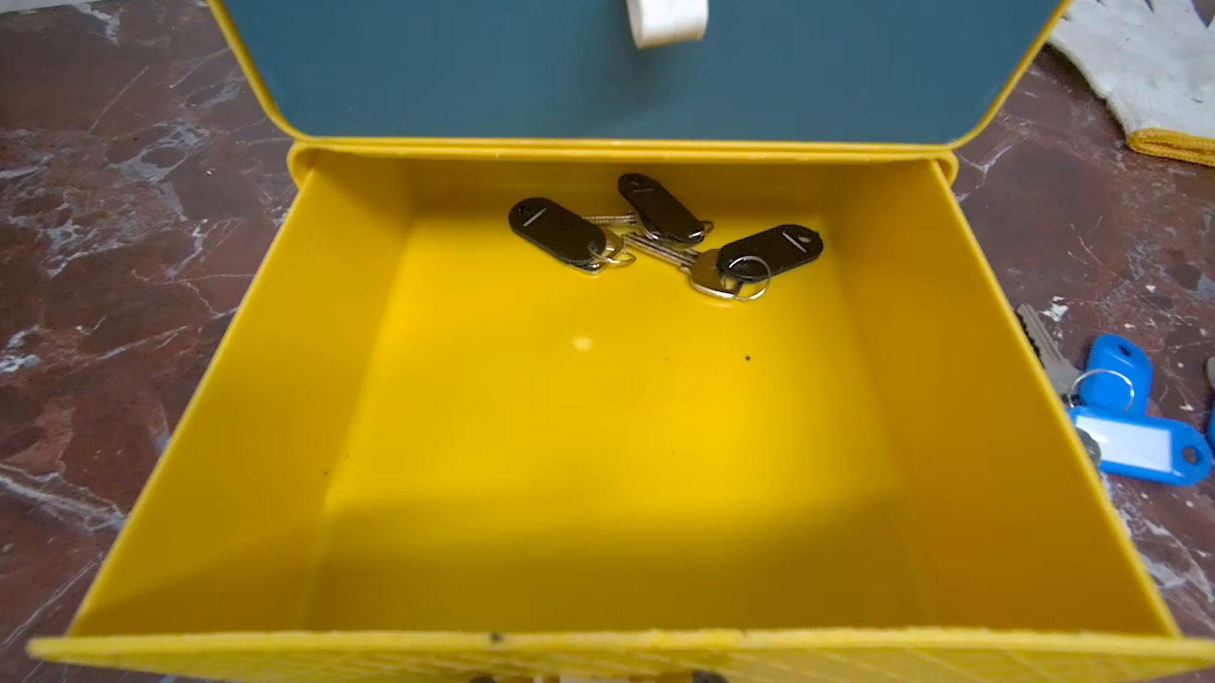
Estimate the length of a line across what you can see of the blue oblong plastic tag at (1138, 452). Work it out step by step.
Actual size ~ 2.3 cm
Opposite edges: (1134, 477), (1144, 416)
Apparent size = sqrt((1144 - 1134)**2 + (477 - 416)**2) = 62 px
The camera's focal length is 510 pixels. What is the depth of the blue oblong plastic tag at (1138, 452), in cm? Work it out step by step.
Depth = focal length * actual size / apparent size = 510 * 2.3 / 62 = 18.9 cm
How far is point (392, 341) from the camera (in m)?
0.191
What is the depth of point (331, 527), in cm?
15.8
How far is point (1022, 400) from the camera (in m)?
0.116
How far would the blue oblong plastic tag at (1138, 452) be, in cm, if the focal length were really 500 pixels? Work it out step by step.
Depth = focal length * actual size / apparent size = 500 * 2.3 / 62 = 18.5 cm
